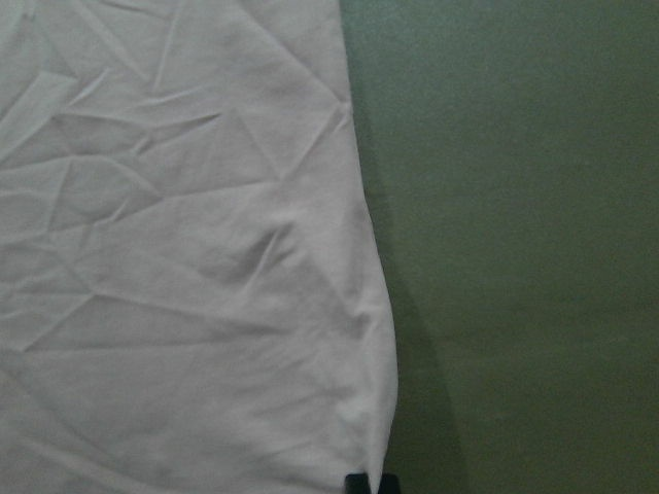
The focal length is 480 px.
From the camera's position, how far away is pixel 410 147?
167 mm

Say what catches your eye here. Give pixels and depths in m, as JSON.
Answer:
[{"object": "cloth", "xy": [186, 258], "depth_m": 0.165}]

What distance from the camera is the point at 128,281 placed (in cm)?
16.5

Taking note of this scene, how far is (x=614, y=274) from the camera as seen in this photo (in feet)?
0.527

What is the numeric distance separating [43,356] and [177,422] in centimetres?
5.2

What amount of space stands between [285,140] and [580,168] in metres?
0.103

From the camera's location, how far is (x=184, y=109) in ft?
0.559

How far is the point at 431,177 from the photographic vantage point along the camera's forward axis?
6.53 inches

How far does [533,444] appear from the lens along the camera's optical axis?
0.156 metres

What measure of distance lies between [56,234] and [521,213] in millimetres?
162

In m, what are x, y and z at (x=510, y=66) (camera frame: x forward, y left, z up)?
(0.169, -0.064, 0.064)

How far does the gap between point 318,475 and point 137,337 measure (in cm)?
7.7

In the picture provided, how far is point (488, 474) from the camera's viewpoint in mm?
155

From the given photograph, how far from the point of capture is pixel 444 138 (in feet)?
0.548

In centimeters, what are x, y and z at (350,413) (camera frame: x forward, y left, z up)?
(15.7, -0.7, -5.5)
